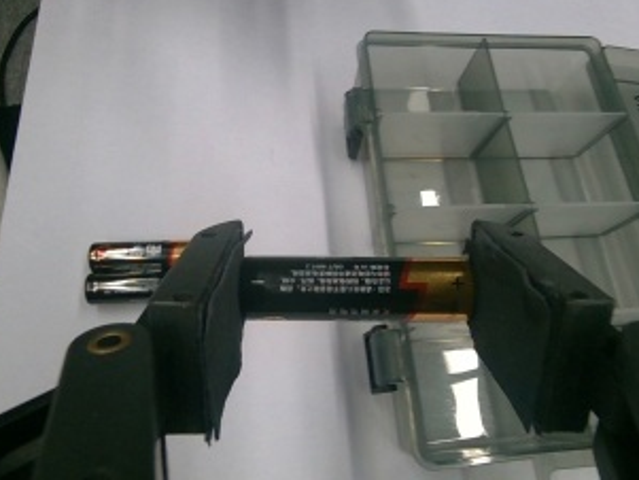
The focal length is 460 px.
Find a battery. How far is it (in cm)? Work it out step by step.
Location: (349, 287)
Edge pixels: (355, 258), (355, 319)
Apparent size = 319 - 258 = 61 px
Physical size ≈ 1.1 cm
Distance from the camera = focal length × physical size / apparent size = 460 × 1.1 / 61 = 8.3 cm
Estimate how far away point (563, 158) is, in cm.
26.2
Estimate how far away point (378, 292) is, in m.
0.083
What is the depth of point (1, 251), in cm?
21.6
